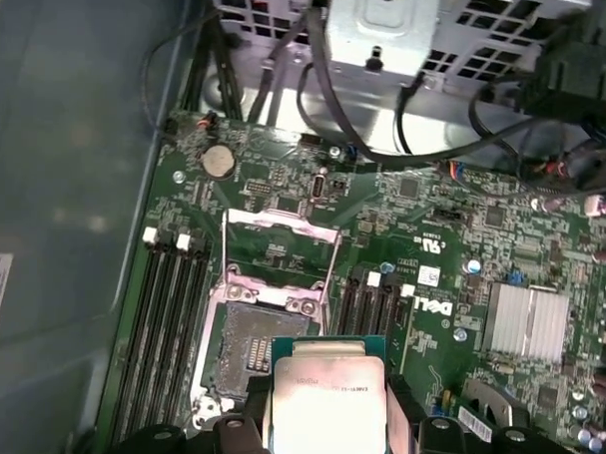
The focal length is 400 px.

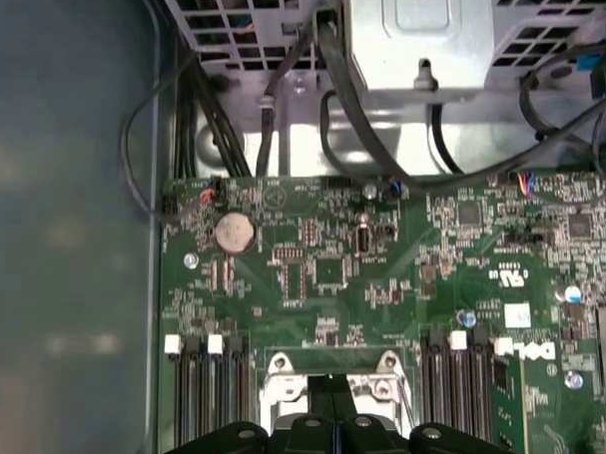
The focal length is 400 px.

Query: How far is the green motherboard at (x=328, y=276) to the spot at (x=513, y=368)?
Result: 9.4 centimetres
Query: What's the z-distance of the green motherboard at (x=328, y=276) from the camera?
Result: 20.6 centimetres
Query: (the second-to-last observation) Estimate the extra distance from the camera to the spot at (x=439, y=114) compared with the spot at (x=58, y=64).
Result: 12.0 centimetres
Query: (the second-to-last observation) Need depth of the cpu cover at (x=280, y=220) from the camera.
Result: 25.3 centimetres
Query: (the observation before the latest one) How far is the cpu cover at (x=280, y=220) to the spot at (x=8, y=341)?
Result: 15.0 centimetres
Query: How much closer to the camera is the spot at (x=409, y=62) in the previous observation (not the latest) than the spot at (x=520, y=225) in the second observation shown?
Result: 2.9 centimetres
